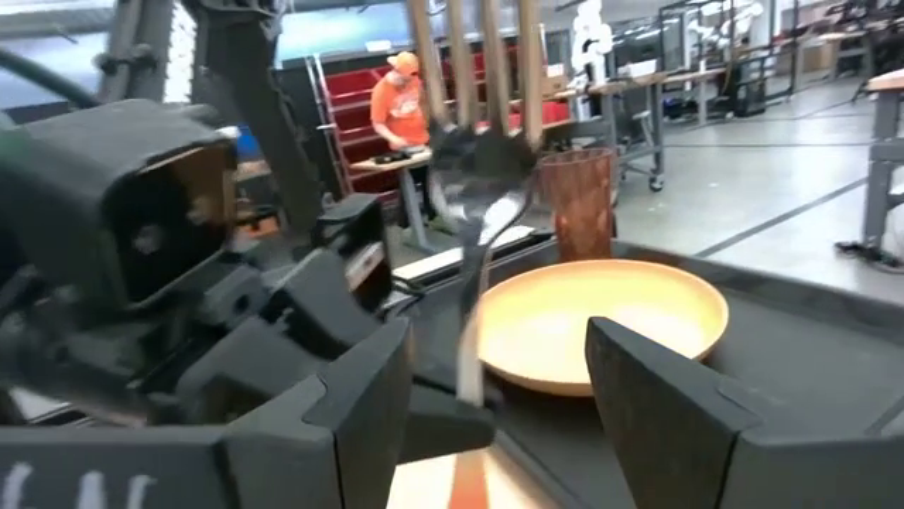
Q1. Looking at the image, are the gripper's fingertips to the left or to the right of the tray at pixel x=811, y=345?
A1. Left

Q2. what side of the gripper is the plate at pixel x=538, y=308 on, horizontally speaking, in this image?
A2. Right

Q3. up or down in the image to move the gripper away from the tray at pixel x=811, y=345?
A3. Up

